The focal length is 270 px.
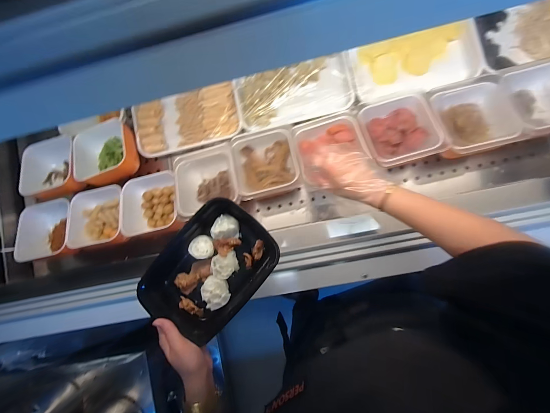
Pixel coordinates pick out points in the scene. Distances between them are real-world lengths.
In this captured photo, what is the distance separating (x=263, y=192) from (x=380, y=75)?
1.435 ft

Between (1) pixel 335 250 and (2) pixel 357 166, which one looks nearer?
(2) pixel 357 166

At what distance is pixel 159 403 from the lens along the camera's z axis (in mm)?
668

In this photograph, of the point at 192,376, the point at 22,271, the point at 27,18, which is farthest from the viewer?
the point at 22,271

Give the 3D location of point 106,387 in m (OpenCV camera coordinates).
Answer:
(-0.433, 0.463, 0.684)

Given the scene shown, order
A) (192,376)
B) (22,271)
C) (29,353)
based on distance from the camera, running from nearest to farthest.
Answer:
(192,376) → (29,353) → (22,271)

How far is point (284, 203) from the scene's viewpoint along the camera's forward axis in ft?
2.329

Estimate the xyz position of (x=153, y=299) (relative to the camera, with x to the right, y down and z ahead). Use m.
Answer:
(-0.186, 0.143, 0.411)

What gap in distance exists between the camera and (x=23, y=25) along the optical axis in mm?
533

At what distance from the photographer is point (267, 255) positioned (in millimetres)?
407

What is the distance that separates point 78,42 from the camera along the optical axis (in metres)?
0.648

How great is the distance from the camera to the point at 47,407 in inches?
24.37

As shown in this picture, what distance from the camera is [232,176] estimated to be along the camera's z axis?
2.081 ft

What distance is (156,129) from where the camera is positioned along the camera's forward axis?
737 mm

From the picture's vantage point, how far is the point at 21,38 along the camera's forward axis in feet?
1.774

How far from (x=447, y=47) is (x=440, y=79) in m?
0.081

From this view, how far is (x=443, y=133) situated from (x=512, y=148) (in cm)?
24.3

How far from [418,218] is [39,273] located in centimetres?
104.5

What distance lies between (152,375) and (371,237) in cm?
63.2

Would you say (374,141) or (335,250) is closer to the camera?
(335,250)

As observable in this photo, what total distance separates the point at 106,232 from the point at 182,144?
0.328 meters

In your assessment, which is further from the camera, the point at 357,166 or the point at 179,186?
the point at 179,186

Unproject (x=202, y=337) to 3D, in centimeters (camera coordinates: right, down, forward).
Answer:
(-10.8, 19.7, 40.1)
